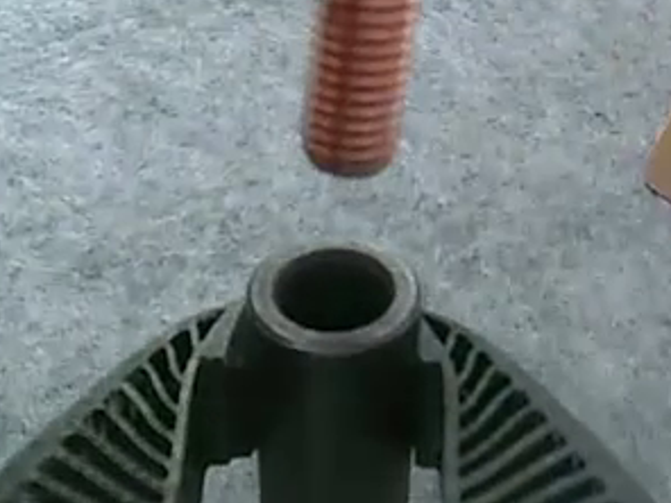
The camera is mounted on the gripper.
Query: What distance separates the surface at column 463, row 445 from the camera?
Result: 10.5 centimetres
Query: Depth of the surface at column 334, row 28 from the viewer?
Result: 9.2 centimetres
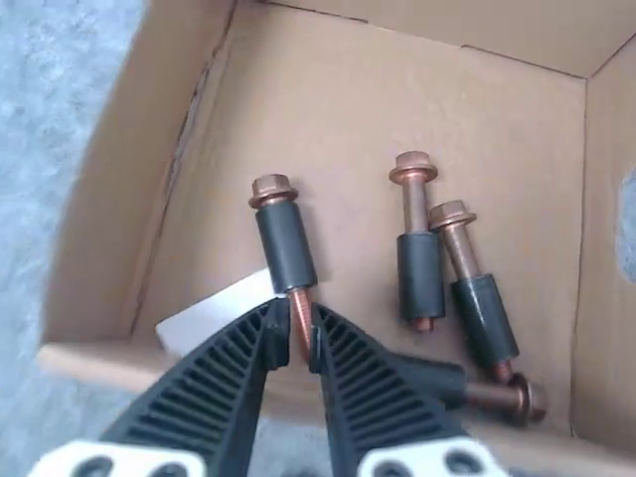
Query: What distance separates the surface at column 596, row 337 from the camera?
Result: 18.2 centimetres
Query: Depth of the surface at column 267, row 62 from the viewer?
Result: 21.3 centimetres
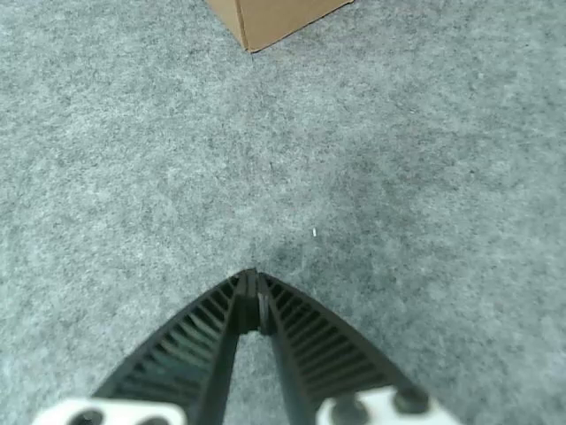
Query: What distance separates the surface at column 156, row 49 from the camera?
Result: 22.1 centimetres
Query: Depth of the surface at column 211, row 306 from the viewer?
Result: 11.1 centimetres
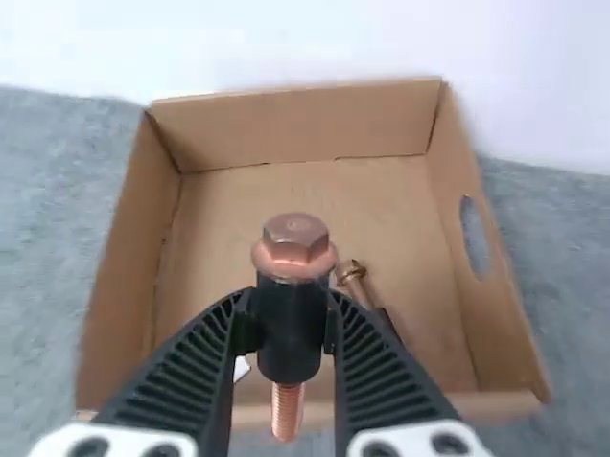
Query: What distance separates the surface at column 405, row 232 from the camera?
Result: 29.2 centimetres
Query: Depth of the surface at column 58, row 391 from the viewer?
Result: 25.4 centimetres
